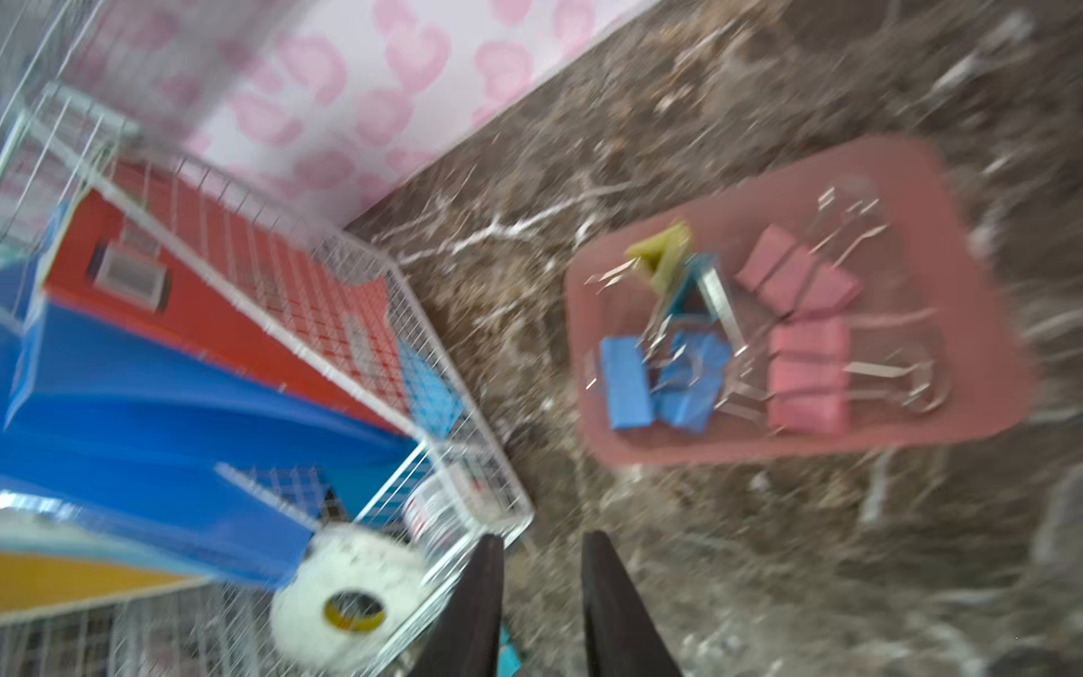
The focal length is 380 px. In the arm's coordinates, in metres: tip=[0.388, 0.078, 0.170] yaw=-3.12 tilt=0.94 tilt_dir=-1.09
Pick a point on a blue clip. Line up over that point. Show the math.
Blue clip: at (629, 407)
Where the gripper would land: (680, 519)
Offset right in the picture ≈ -0.015 m
Offset up in the picture ≈ 0.057 m
Picture right, in the arm's axes = (cos(yaw), sin(yaw)) = (cos(-3.12), sin(-3.12)) = (-1.000, -0.022)
Picture up, in the arm's axes = (-sin(yaw), cos(yaw)) = (0.022, -1.000)
Move = offset right · picture right + offset up · picture up = -0.015 · (-1.000, -0.022) + 0.057 · (0.022, -1.000) = (0.016, -0.057) m
New position = tip + move = (0.388, 0.078) + (0.016, -0.057) = (0.404, 0.021) m
Length of the move = √(0.016² + (-0.057)²) = 0.059 m
Lined up before the move (within 0.02 m)? 0.059 ≥ 0.02, so no
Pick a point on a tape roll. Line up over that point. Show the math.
Tape roll: at (355, 590)
Where the gripper would land: (680, 519)
Offset right in the picture ≈ -0.219 m
Offset up in the picture ≈ -0.050 m
Picture right, in the arm's axes = (cos(yaw), sin(yaw)) = (cos(-3.12), sin(-3.12)) = (-1.000, -0.022)
Picture up, in the arm's axes = (-sin(yaw), cos(yaw)) = (0.022, -1.000)
Move = offset right · picture right + offset up · picture up = -0.219 · (-1.000, -0.022) + (-0.050) · (0.022, -1.000) = (0.218, 0.055) m
New position = tip + move = (0.388, 0.078) + (0.218, 0.055) = (0.606, 0.133) m
Length of the move = √(0.218² + 0.055²) = 0.225 m
Lined up before the move (within 0.02 m)? 0.225 ≥ 0.02, so no
